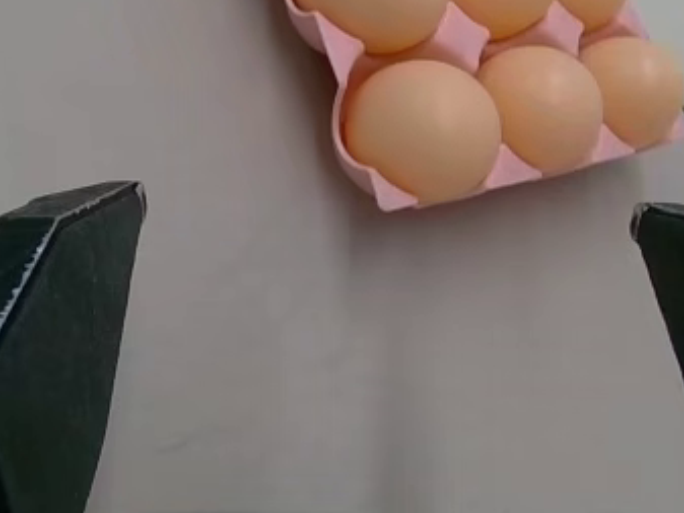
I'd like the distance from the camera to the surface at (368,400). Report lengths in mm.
about 197 mm
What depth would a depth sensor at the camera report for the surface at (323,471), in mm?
about 184 mm
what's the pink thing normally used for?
holding and protecting eggs
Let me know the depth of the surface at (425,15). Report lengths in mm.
about 214 mm
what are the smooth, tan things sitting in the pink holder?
they're eggs.
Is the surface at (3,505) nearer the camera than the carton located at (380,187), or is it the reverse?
the surface at (3,505)
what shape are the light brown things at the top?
rounded ovals
